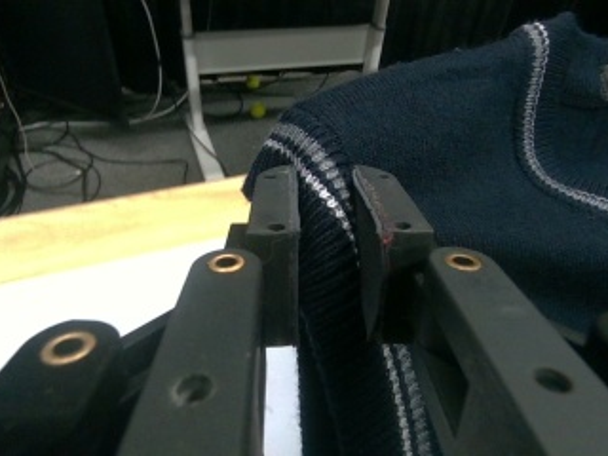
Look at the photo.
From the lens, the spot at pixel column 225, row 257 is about 0.080m away.
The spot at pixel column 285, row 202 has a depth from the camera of 0.098m.
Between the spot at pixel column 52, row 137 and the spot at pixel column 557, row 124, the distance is 1.721m.
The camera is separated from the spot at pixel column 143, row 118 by 1.639m.
